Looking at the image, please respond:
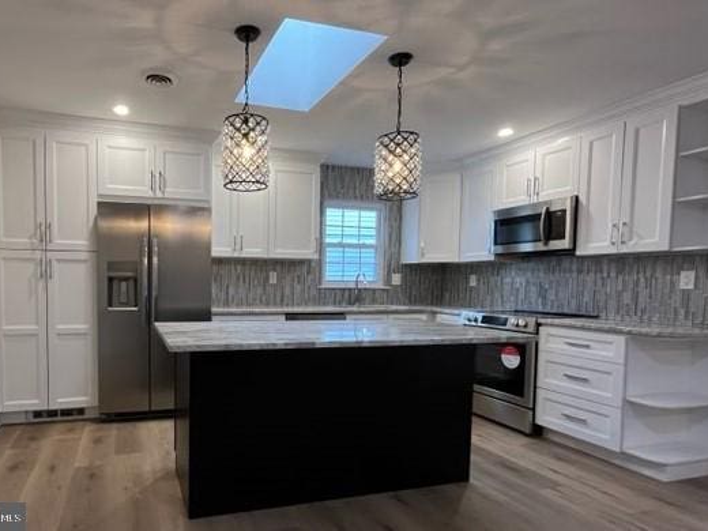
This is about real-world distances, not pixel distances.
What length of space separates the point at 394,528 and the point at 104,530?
128cm

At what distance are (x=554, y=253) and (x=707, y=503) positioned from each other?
1.84 meters

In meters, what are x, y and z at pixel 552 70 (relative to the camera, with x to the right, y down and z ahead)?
(1.09, -1.07, 2.73)

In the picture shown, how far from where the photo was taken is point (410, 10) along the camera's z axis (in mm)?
2123

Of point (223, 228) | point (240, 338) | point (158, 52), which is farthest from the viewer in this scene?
point (223, 228)

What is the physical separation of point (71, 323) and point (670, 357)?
4189mm

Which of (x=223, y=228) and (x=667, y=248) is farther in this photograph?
(x=223, y=228)

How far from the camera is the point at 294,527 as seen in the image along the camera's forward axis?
2282 millimetres

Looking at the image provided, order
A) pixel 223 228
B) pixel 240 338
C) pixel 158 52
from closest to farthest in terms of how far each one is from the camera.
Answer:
pixel 240 338
pixel 158 52
pixel 223 228

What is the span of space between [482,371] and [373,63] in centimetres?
264

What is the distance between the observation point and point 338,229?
17.6ft

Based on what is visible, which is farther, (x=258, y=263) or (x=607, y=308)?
(x=258, y=263)

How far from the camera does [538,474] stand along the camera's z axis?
2.96 meters

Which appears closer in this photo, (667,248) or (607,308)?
(667,248)

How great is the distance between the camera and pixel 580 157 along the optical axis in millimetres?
3616

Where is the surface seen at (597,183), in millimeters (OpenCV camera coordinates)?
(1707, -579, 3485)

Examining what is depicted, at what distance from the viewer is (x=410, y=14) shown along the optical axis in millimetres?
2156

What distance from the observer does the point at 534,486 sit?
2779 millimetres

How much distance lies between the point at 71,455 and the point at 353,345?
218cm

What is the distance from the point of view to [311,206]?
4.83 metres

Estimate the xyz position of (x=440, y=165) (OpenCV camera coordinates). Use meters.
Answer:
(0.88, -1.02, 5.09)

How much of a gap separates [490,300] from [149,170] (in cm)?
334

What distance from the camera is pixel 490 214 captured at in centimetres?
452
